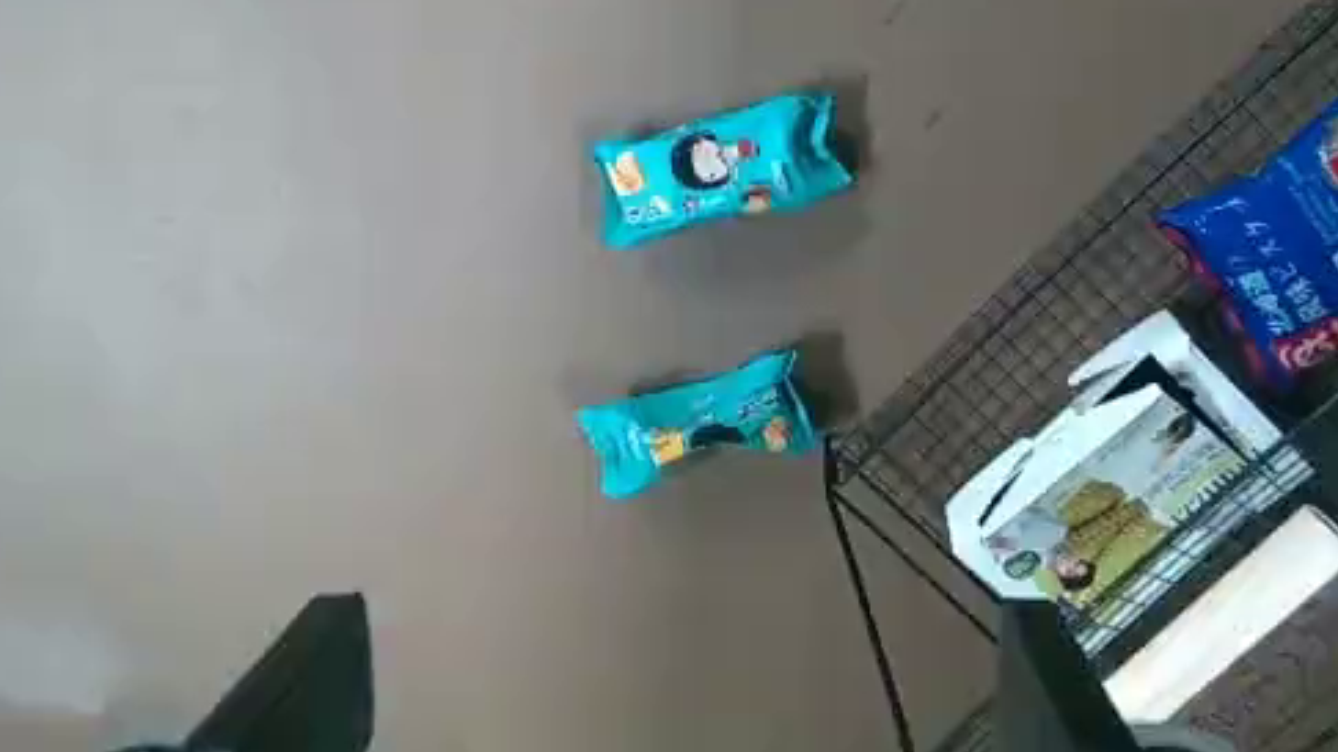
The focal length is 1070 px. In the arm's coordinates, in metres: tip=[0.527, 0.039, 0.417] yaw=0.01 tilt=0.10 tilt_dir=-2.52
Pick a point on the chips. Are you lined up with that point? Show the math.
Chips: at (719, 169)
Spot straight below the gripper: (802, 210)
Error right in the picture ≈ -0.041 m
Error up in the picture ≈ 0.020 m
Picture right, in the arm's axes = (cos(yaw), sin(yaw)) = (cos(0.01), sin(0.01)) = (1.000, 0.010)
Picture up, in the arm's axes = (-sin(yaw), cos(yaw)) = (-0.010, 1.000)
Move = error right * picture right + error up * picture up = -0.041 * (1.000, 0.010) + 0.020 * (-0.010, 1.000) = (-0.041, 0.020) m
Goal = tip + move = (0.527, 0.039) + (-0.041, 0.020) = (0.486, 0.059) m
Distance to move = sqrt((-0.041)^2 + 0.020^2) = 0.046 m
Lined up (within 0.02 m)? 0.046 >= 0.02, so no
